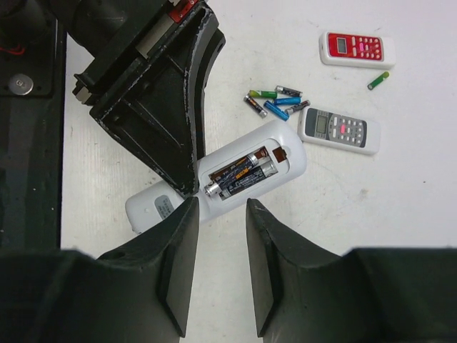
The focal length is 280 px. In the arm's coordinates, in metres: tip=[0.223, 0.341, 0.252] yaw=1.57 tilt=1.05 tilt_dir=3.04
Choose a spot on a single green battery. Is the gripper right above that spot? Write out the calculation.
Single green battery: at (378, 79)
Spot straight below the gripper: (208, 209)
Error right in the picture ~ 0.305 m
Error up in the picture ~ 0.226 m
Picture right, in the arm's axes = (cos(yaw), sin(yaw)) = (cos(1.57), sin(1.57)) = (0.001, 1.000)
Picture up, in the arm's axes = (-sin(yaw), cos(yaw)) = (-1.000, 0.001)
Move = error right * picture right + error up * picture up = 0.305 * (0.001, 1.000) + 0.226 * (-1.000, 0.001) = (-0.226, 0.305) m
New position = tip + move = (0.223, 0.341) + (-0.226, 0.305) = (-0.003, 0.646) m
Distance to move = sqrt((-0.226)**2 + 0.305**2) = 0.380 m
Lined up (within 0.02 m)? 0.380 >= 0.02, so no
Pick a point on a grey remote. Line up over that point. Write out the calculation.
Grey remote: at (339, 129)
Spot straight below the gripper: (208, 209)
Error right in the picture ~ 0.221 m
Error up in the picture ~ 0.131 m
Picture right, in the arm's axes = (cos(yaw), sin(yaw)) = (cos(1.57), sin(1.57)) = (0.001, 1.000)
Picture up, in the arm's axes = (-sin(yaw), cos(yaw)) = (-1.000, 0.001)
Move = error right * picture right + error up * picture up = 0.221 * (0.001, 1.000) + 0.131 * (-1.000, 0.001) = (-0.131, 0.221) m
New position = tip + move = (0.223, 0.341) + (-0.131, 0.221) = (0.092, 0.562) m
Distance to move = sqrt((-0.131)**2 + 0.221**2) = 0.257 m
Lined up to begin with (within 0.02 m)? 0.257 >= 0.02, so no
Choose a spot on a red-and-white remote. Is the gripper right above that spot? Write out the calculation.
Red-and-white remote: at (357, 48)
Spot straight below the gripper: (208, 209)
Error right in the picture ~ 0.263 m
Error up in the picture ~ 0.273 m
Picture right, in the arm's axes = (cos(yaw), sin(yaw)) = (cos(1.57), sin(1.57)) = (0.001, 1.000)
Picture up, in the arm's axes = (-sin(yaw), cos(yaw)) = (-1.000, 0.001)
Move = error right * picture right + error up * picture up = 0.263 * (0.001, 1.000) + 0.273 * (-1.000, 0.001) = (-0.273, 0.263) m
New position = tip + move = (0.223, 0.341) + (-0.273, 0.263) = (-0.050, 0.604) m
Distance to move = sqrt((-0.273)**2 + 0.263**2) = 0.379 m
Lined up (within 0.02 m)? 0.379 >= 0.02, so no
